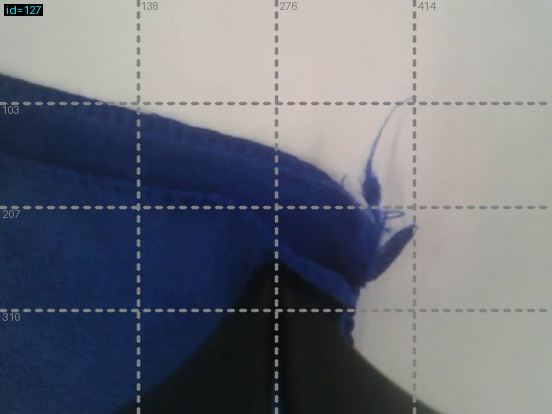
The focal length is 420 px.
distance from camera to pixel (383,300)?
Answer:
126 mm from the camera.
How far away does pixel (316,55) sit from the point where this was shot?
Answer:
About 130 mm.
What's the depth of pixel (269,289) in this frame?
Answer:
Estimated at 101 mm.
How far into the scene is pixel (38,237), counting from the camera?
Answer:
The depth is 123 mm.
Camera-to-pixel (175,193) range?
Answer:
Somewhere near 125 mm.
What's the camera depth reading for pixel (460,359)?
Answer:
The depth is 125 mm.
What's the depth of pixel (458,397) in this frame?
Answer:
About 124 mm from the camera.
